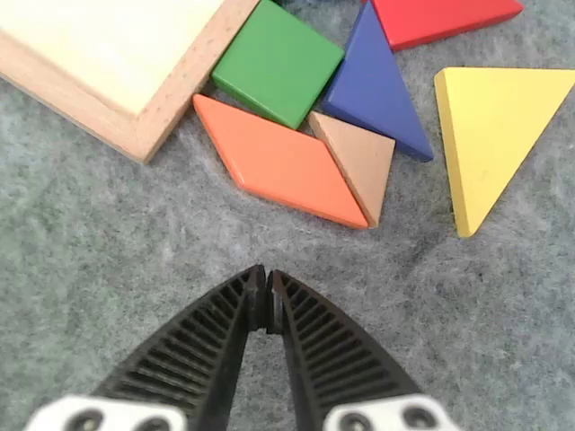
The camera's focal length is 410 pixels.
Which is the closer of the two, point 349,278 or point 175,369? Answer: Point 175,369.
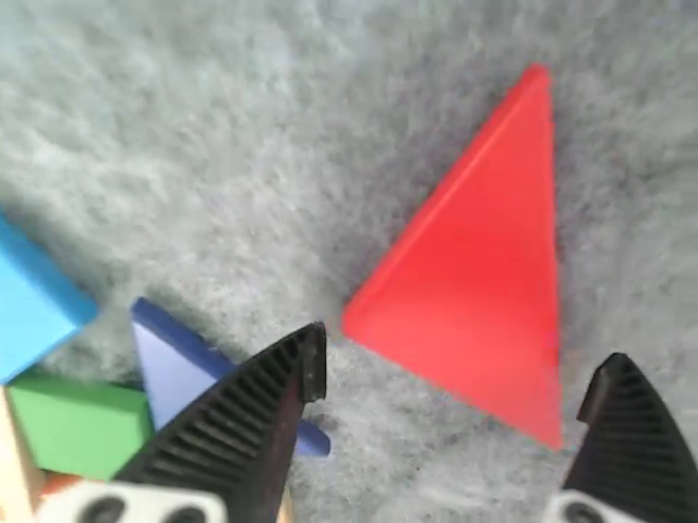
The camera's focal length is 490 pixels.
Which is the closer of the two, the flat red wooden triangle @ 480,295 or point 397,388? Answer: The flat red wooden triangle @ 480,295.
